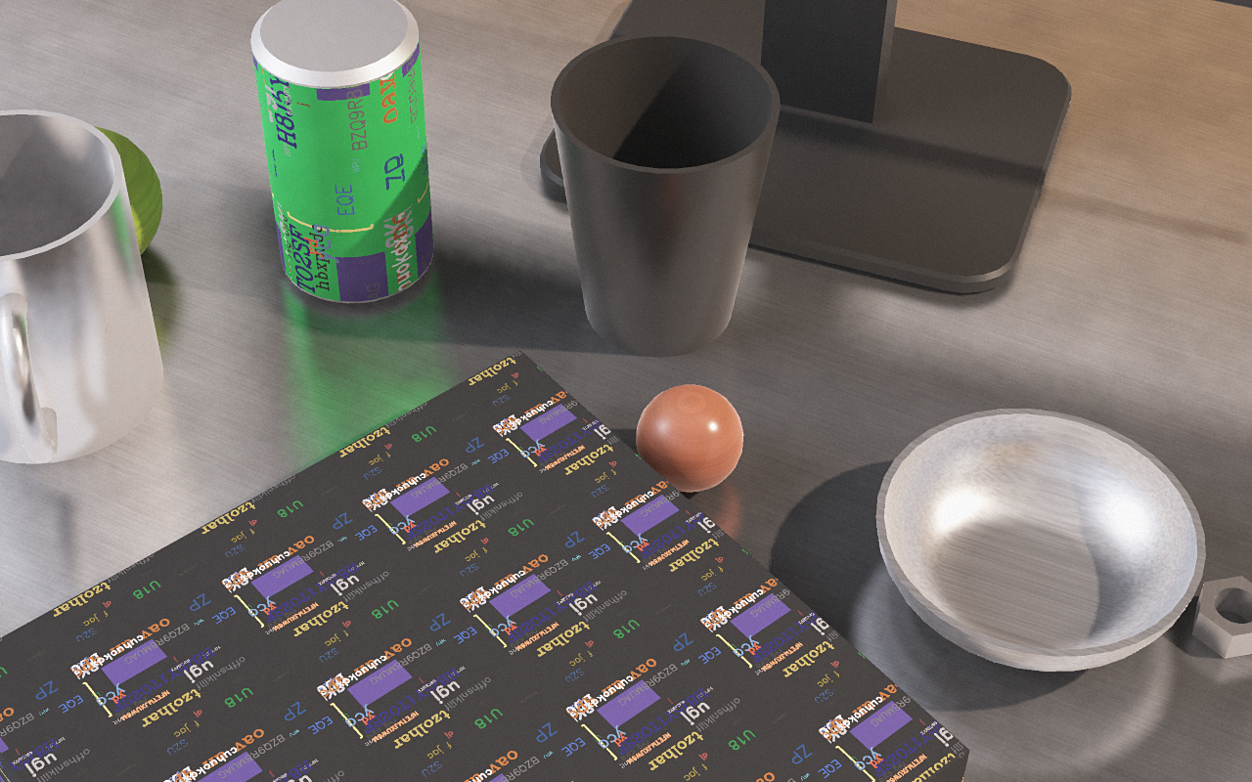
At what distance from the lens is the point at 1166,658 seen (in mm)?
767

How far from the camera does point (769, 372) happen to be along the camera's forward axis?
2.846 feet

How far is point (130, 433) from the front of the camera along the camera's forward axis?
0.839 meters

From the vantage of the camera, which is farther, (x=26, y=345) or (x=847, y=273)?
(x=847, y=273)

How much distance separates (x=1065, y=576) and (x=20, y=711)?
0.379 metres

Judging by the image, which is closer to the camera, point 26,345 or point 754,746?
point 754,746

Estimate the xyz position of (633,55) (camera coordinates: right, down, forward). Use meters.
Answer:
(0.003, -0.136, 0.849)

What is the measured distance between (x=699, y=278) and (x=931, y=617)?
0.178m

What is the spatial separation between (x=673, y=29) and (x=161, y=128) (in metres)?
0.248

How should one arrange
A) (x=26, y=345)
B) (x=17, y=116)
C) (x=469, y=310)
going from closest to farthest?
(x=26, y=345)
(x=17, y=116)
(x=469, y=310)

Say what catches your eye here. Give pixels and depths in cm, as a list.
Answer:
- mug (68, 293): 77.4 cm
- can (345, 145): 82.7 cm

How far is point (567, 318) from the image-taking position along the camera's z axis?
889 mm

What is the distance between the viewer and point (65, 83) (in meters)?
0.998

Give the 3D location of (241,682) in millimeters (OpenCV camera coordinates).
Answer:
(-129, 98, 701)

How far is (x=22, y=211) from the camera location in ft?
2.770

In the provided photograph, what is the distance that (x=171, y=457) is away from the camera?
83.0 centimetres

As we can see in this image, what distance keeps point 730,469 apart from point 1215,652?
19.1cm

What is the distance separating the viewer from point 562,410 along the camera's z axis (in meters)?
0.792
